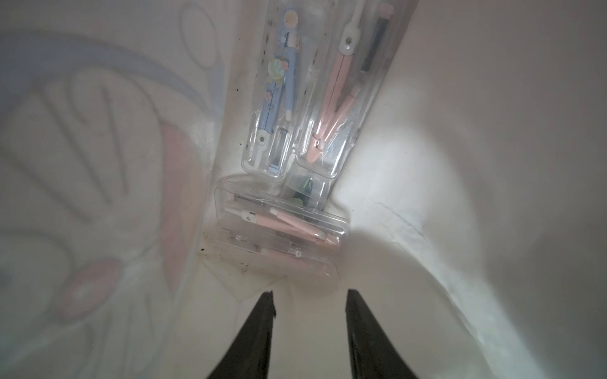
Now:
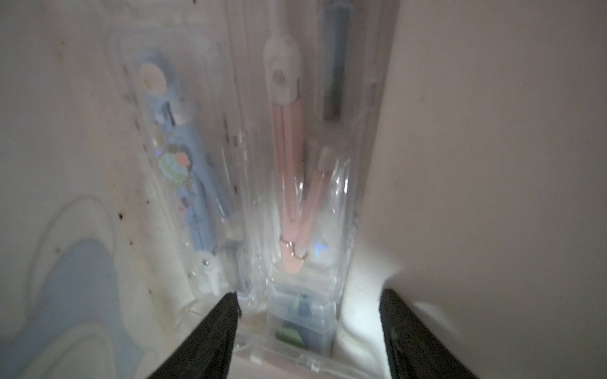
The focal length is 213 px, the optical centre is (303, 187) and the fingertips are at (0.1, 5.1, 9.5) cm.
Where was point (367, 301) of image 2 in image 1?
[351, 184]
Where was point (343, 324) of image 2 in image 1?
[331, 199]
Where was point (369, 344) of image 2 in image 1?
[344, 210]
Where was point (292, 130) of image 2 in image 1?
[344, 69]
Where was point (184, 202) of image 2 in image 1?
[270, 93]
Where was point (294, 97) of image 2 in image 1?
[351, 53]
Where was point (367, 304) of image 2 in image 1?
[350, 186]
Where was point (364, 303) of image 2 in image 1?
[349, 185]
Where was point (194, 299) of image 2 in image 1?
[235, 171]
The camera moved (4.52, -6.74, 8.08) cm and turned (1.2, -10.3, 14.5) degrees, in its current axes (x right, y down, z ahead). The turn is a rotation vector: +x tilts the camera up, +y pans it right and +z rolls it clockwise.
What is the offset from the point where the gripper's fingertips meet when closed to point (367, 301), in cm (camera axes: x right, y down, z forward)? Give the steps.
In image 1: (351, 184)
Lens distortion: small
Corrected for the turn = (351, 184) rotated by (-1.2, 10.3, -14.5) degrees = (391, 171)
Shift in y = 171 - 301 = -130 px
Pixels from centre = 171 - 187 = -16 px
Depth = (focal length * move down - pixels from centre * move ahead) / shift = (213 * (-6.74) - (-16) * 8.08) / (-130) = (-1435.62 - (-129.28)) / (-130) = -1306.34 / (-130) = 10.0 cm
Right of the camera ~ 3.1 cm
Down from the camera ~ 5.0 cm
From the fingertips = (right, down, depth) - fingertips = (3.1, 5.0, 10.0) - (0.1, 5.1, 9.5) = (3.0, -0.1, 0.5) cm
Is that point where the fingertips would close? maybe
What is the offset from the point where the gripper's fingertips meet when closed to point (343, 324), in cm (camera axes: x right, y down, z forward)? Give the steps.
In image 1: (331, 199)
Lens distortion: small
Corrected for the turn = (331, 199) rotated by (-1.2, 10.3, -14.5) degrees = (374, 191)
Shift in y = 191 - 324 = -133 px
Pixels from centre = 191 - 187 = 4 px
Depth = (focal length * move down - pixels from centre * move ahead) / shift = (213 * (-6.74) - 4 * 8.08) / (-133) = (-1435.62 - 32.32) / (-133) = -1467.94 / (-133) = 11.0 cm
Right of the camera ~ 2.1 cm
Down from the camera ~ 6.6 cm
From the fingertips = (right, down, depth) - fingertips = (2.1, 6.6, 11.0) - (0.1, 5.1, 9.5) = (2.0, 1.5, 1.5) cm
Is that point where the fingertips would close? no
